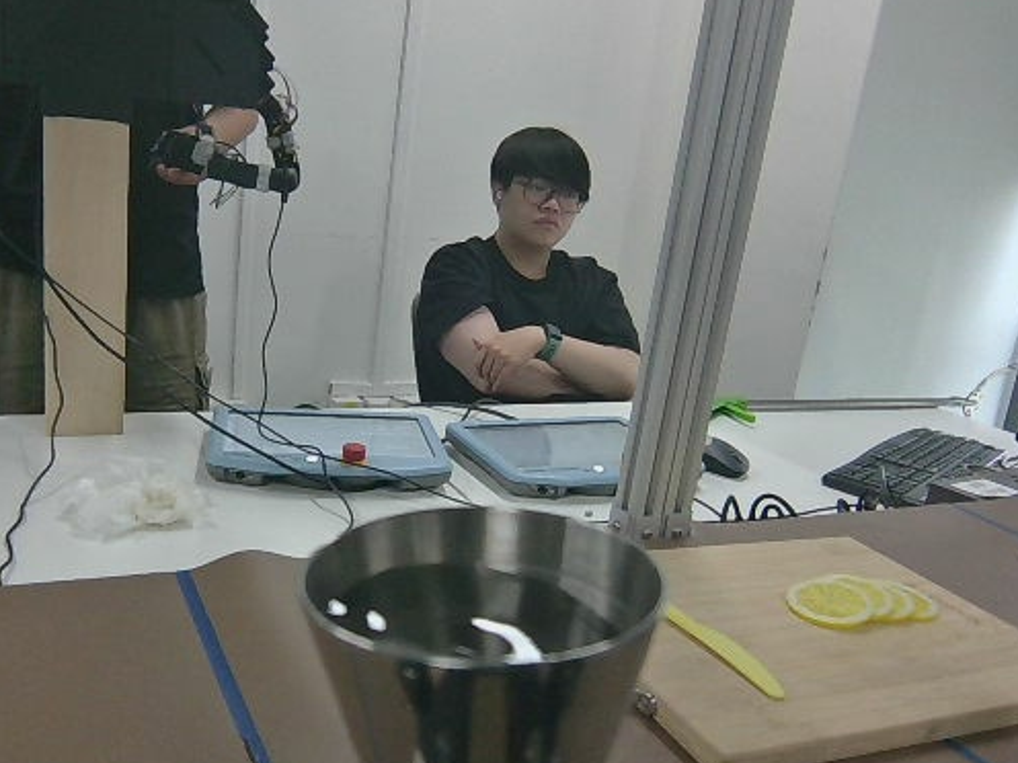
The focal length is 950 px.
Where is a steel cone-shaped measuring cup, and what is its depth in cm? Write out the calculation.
Location: (518, 692)
Edge pixels: (339, 700), (631, 700)
Span in pixels = 631 - 339 = 292 px
Physical span ≈ 6.5 cm
Depth = focal length × physical span / span in pixels = 950 × 6.5 / 292 = 21.1 cm
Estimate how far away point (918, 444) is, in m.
1.533
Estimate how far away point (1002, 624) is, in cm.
69.4
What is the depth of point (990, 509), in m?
0.995
